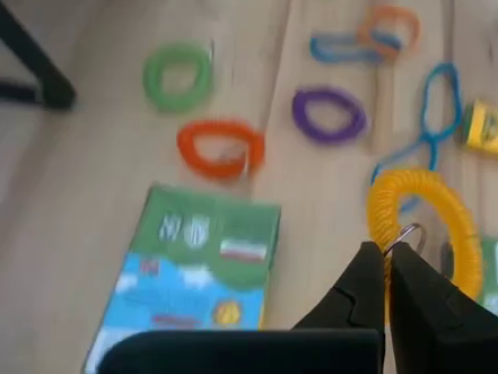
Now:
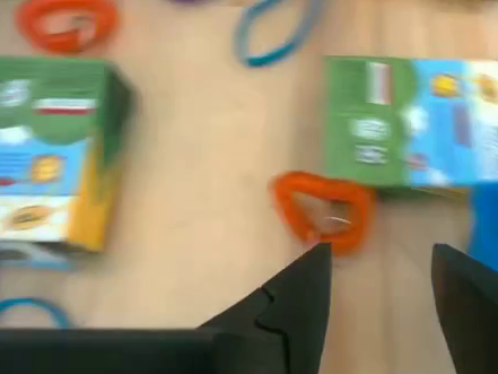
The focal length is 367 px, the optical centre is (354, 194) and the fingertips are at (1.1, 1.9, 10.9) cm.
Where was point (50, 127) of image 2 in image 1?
[231, 272]
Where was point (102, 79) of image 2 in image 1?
[273, 226]
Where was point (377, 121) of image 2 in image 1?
out of view
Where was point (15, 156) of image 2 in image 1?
[198, 297]
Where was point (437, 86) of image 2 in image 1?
out of view
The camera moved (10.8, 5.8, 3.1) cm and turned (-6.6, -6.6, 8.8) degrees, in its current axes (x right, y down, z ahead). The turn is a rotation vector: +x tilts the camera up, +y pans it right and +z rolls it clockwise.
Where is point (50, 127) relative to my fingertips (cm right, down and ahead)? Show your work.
Match in image 1: (231, 272)
Lens distortion: small
Without the rotation = (231, 272) rotated by (6.6, 6.6, -8.8) degrees = (288, 241)
Parallax in x = 288 - 50 = 238 px
Pixels from centre = 288 - 354 = -66 px
Depth = (focal length · move right - pixels from centre · move ahead) / parallax = (367 · 10.8 - (-66) · 3.1) / 238 = (3963.6 - (-204.6)) / 238 = 4168.2 / 238 = 17.5 cm
Right of the camera ≈ -14.7 cm
Down from the camera ≈ -3.3 cm
Offset = (right, down, depth) - fingertips = (-14.7, -3.3, 17.5) - (1.1, 1.9, 10.9) = (-15.8, -5.2, 6.6) cm
Is that point where the fingertips would close? no
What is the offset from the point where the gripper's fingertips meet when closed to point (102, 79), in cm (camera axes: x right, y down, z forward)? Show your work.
Match in image 1: (273, 226)
Lens distortion: small
Without the rotation = (273, 226) rotated by (6.6, 6.6, -8.8) degrees = (319, 192)
Parallax in x = 319 - 102 = 217 px
Pixels from centre = 319 - 354 = -35 px
Depth = (focal length · move right - pixels from centre · move ahead) / parallax = (367 · 10.8 - (-35) · 3.1) / 217 = (3963.6 - (-108.5)) / 217 = 4072.1 / 217 = 18.8 cm
Right of the camera ≈ -13.1 cm
Down from the camera ≈ -6.0 cm
Offset = (right, down, depth) - fingertips = (-13.1, -6.0, 18.8) - (1.1, 1.9, 10.9) = (-14.2, -7.9, 7.9) cm
Is that point where the fingertips would close? no
